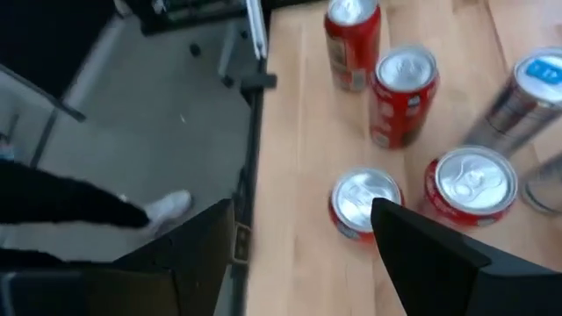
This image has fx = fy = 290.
Question: Vertically in the frame, which direction is the red can near (471, 176) from the silver can near (525, 109): down or up?
Answer: Down

Question: Identify the direction, left or right, in which the silver can near (525, 109) must move to be horizontally centred in the picture.
Answer: Left

Question: Which side should the gripper move toward to decrease its distance from the red can near (471, 176)?
Answer: Right

